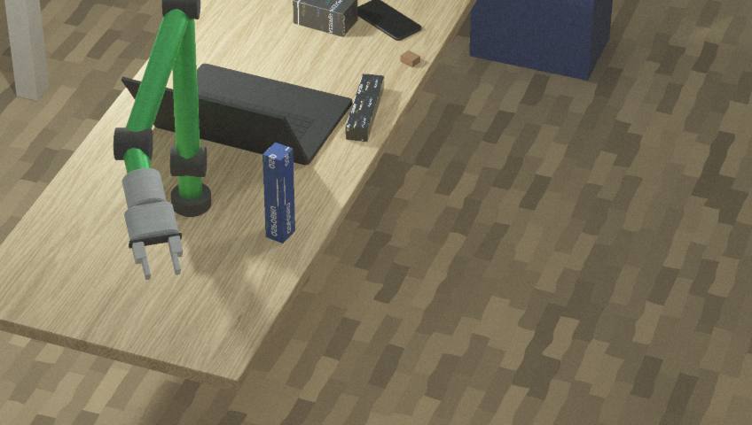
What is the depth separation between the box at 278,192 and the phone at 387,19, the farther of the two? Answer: 0.68 m
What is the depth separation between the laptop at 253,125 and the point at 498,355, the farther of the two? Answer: 0.72 m
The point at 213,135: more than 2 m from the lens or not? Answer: Yep
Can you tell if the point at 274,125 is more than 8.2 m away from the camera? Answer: Nope
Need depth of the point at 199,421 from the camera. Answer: 4.89 m
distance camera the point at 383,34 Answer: 4.84 m
